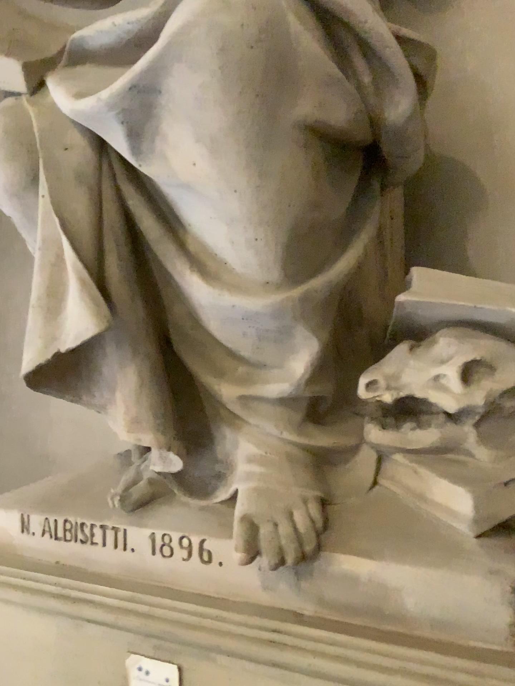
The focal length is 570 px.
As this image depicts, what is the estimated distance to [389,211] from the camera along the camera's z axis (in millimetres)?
1704

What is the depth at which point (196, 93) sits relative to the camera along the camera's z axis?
40.2 inches

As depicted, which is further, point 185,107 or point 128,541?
point 128,541

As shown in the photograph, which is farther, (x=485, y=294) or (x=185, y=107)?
(x=485, y=294)

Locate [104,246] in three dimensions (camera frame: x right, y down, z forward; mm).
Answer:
(-342, -210, 1267)

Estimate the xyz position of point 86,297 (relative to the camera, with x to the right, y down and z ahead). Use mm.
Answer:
(-359, -91, 1185)

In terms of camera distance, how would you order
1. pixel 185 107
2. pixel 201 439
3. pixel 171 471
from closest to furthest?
pixel 185 107
pixel 171 471
pixel 201 439

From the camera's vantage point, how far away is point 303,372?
4.16 ft

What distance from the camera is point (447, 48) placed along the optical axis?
80.0 inches

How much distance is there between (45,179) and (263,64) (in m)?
0.56

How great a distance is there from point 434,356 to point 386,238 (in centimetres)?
57

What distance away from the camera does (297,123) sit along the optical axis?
3.63 ft

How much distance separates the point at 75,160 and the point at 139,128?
240 mm

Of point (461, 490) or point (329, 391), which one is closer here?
point (461, 490)

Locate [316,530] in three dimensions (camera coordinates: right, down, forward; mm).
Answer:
(121, 395, 1188)

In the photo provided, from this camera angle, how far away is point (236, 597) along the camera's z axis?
1244mm

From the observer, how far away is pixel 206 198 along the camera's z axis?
1126 mm

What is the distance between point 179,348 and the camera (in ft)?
4.57

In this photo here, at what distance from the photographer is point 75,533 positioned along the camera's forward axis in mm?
1480

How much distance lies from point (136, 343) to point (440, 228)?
1255 millimetres

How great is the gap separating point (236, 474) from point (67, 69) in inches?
41.6

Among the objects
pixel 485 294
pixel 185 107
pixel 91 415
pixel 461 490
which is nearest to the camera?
pixel 185 107

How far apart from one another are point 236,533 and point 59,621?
55 cm
